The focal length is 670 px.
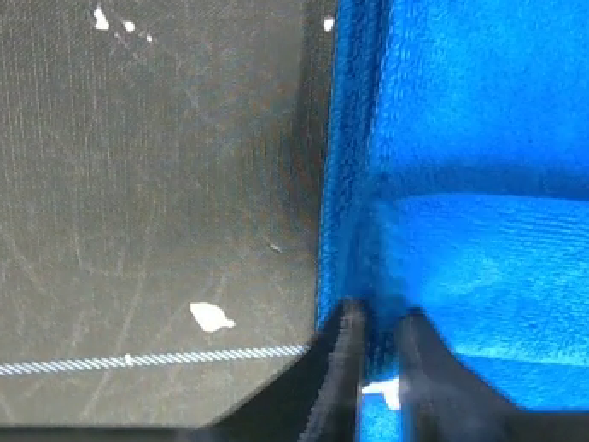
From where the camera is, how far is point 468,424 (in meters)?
0.079

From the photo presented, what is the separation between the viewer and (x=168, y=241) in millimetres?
173

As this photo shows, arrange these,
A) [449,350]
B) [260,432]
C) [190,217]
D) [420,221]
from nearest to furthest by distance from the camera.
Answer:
[260,432] → [449,350] → [420,221] → [190,217]

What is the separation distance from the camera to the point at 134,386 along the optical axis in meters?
0.186

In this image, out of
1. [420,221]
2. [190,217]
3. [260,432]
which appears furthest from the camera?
[190,217]

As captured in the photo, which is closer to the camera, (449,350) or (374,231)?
(449,350)

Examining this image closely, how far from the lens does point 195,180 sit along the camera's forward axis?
16.9cm

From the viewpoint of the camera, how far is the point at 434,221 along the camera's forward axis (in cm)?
14.7

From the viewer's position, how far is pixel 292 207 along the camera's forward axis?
0.575 feet

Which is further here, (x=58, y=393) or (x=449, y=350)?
(x=58, y=393)

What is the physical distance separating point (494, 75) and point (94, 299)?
4.44 inches

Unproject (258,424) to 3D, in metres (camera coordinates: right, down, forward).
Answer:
(-0.004, 0.025, 0.083)

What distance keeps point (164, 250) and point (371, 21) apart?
0.075m

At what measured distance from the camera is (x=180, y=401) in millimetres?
190

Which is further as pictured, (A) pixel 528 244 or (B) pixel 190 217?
(B) pixel 190 217

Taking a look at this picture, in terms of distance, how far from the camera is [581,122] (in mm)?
165

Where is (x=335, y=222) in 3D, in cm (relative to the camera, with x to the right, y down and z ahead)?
(1.1, 0.0, 17.3)

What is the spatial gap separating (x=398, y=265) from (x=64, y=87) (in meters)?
0.084

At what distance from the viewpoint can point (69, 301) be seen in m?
0.175

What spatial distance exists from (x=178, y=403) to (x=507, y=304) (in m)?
0.095

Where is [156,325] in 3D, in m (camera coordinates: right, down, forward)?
(-0.035, 0.027, 0.181)

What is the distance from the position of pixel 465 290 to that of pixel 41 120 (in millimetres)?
102

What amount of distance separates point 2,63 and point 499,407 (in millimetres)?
127
